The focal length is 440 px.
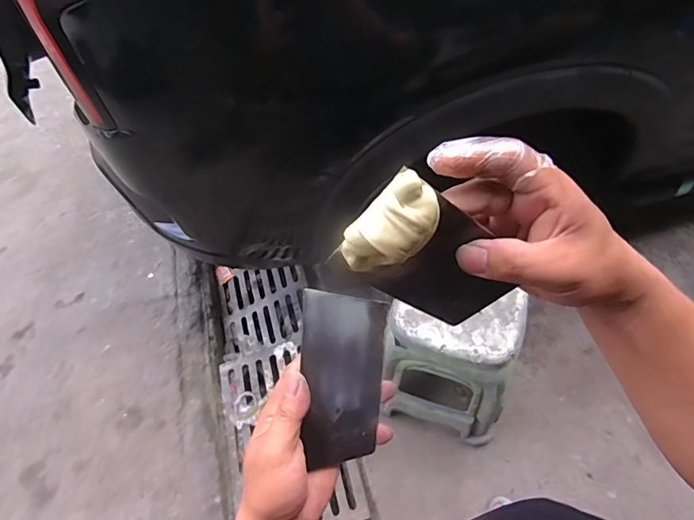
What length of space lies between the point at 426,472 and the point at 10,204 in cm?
204.8

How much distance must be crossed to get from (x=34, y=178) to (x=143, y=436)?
144.8 centimetres

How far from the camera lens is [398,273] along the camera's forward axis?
26.9 cm

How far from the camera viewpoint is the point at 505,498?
1.228 m

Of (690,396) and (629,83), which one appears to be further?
(629,83)

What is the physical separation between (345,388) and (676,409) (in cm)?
22.4

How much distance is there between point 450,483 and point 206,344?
939 millimetres

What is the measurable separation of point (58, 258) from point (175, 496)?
1074 millimetres

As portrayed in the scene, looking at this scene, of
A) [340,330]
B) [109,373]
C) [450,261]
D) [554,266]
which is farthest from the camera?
[109,373]

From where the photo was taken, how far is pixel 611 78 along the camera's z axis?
2.845 feet

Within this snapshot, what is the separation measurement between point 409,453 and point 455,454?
13.7cm

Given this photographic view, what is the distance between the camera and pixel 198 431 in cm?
147.5

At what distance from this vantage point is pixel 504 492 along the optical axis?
4.142ft

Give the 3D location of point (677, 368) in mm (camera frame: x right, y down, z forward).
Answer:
(208, 69, 278)

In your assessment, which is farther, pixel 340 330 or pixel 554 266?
pixel 340 330

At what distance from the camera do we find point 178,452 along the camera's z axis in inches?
55.28

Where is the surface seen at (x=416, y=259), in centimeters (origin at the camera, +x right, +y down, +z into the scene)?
(4.2, 0.0, 26.5)

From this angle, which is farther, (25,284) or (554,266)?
(25,284)

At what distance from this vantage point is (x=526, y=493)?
1.252m

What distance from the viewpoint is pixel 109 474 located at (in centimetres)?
132.7

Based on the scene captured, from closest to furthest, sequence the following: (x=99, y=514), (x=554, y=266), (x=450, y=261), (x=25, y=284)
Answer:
(x=554, y=266)
(x=450, y=261)
(x=99, y=514)
(x=25, y=284)

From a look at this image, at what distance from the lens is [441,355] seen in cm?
98.5

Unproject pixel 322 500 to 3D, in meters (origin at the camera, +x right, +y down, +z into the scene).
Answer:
(-0.019, 0.185, 0.340)
